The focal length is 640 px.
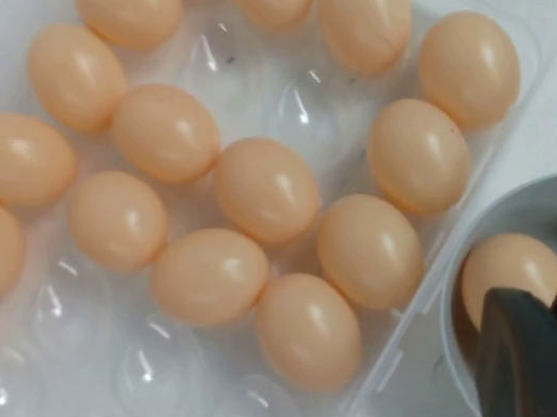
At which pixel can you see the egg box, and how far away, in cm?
[549,7], 32.5 cm

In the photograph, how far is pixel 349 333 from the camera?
0.858 feet

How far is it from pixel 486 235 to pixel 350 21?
11.9cm

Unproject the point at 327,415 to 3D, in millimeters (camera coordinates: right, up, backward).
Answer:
(22, -94, -292)

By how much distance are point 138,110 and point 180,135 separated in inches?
1.00

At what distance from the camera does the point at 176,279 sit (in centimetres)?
26.9

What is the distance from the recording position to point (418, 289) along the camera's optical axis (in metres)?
0.268

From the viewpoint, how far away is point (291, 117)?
0.330 metres

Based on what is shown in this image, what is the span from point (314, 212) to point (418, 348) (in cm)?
8.2

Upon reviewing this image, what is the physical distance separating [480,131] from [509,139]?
0.014 meters

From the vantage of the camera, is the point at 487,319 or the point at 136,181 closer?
the point at 487,319

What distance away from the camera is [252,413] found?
29.6cm

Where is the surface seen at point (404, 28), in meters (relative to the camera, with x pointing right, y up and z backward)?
(0.061, 0.087, -0.308)

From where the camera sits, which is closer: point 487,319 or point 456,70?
point 487,319

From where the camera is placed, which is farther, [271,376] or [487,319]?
[271,376]

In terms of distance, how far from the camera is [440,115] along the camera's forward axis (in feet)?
0.934

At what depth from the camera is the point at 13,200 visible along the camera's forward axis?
311 millimetres

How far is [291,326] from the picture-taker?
25.9 cm
